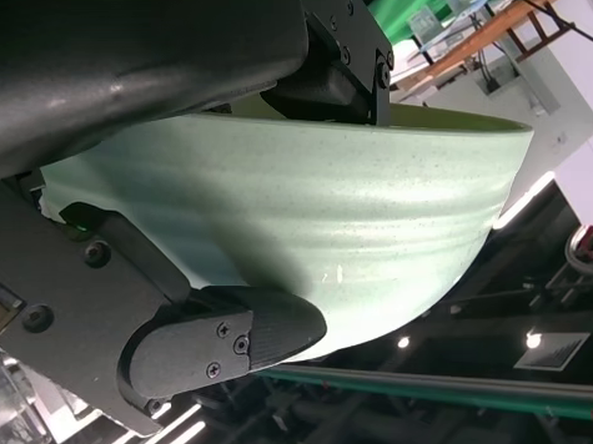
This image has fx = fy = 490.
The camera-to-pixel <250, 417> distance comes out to 20.1 ft.
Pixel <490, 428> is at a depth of 12.8 ft.
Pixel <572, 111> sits 4.4 ft from the camera.
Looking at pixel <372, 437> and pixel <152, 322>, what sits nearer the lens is pixel <152, 322>.
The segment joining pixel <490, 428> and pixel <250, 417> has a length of 10.4 ft.
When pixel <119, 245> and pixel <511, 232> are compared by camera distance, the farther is pixel <511, 232>.
